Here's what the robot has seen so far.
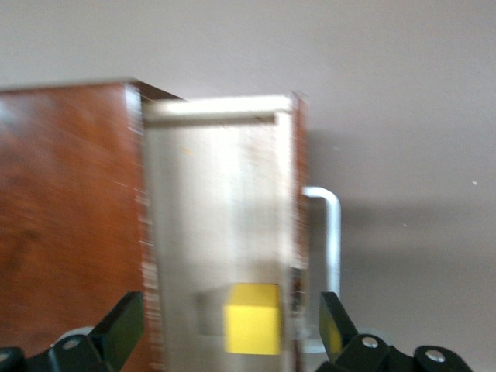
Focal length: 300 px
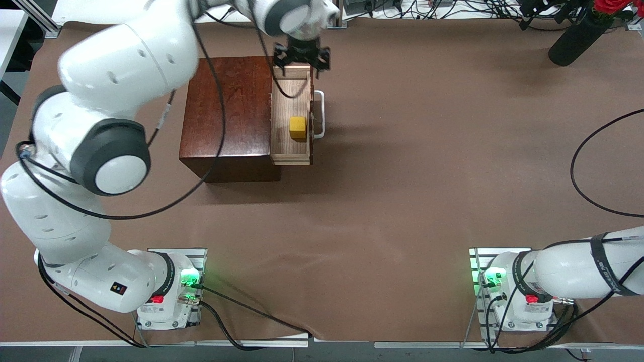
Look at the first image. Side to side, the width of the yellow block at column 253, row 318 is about 5 cm.
